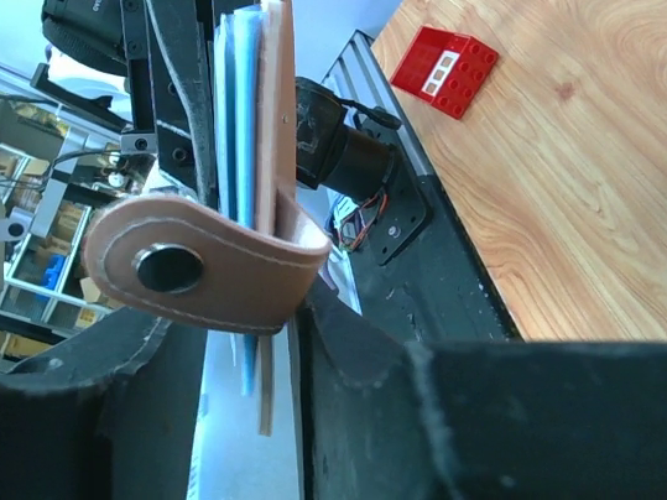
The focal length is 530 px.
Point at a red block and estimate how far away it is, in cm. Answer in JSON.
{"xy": [446, 66], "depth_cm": 44.9}
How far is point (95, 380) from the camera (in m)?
0.069
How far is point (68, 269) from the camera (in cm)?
427.6
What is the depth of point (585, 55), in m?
0.360
